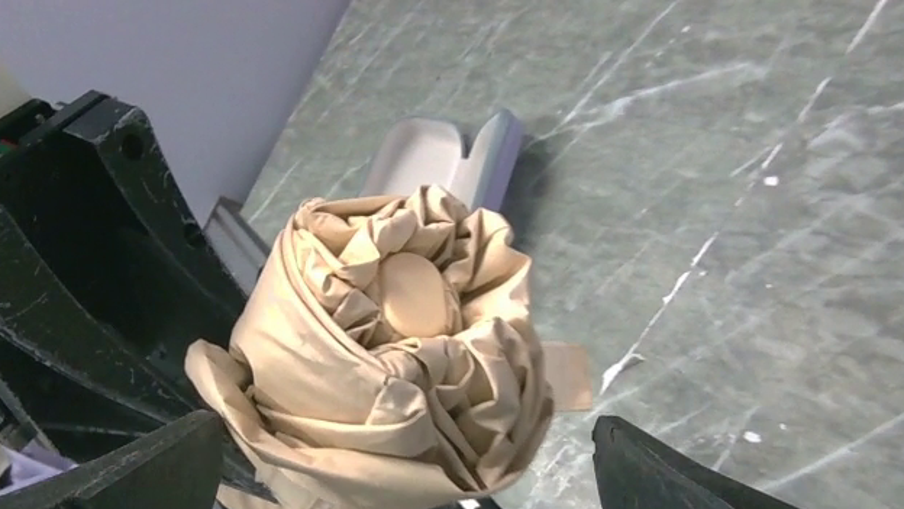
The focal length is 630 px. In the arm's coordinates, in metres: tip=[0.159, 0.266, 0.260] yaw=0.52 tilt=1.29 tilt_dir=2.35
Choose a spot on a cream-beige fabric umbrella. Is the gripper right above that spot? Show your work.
Cream-beige fabric umbrella: at (378, 390)
Where the gripper would land: (405, 424)
Offset right in the image ≈ 0.012 m (measured in the arm's xy plane; from this camera angle, the point appears left of the landing spot)
Offset up in the image ≈ 0.002 m
Image right, in the arm's axes = (cos(yaw), sin(yaw)) = (cos(0.52), sin(0.52)) = (0.868, 0.497)
Image up, in the arm's axes = (-sin(yaw), cos(yaw)) = (-0.497, 0.868)
Move = offset right · image right + offset up · image up = 0.012 · (0.868, 0.497) + 0.002 · (-0.497, 0.868) = (0.009, 0.008) m
New position = tip + move = (0.159, 0.266) + (0.009, 0.008) = (0.168, 0.274) m
Length of the move = √(0.009² + 0.008²) = 0.012 m
Lined up (within 0.02 m)? 0.012 < 0.02, so yes
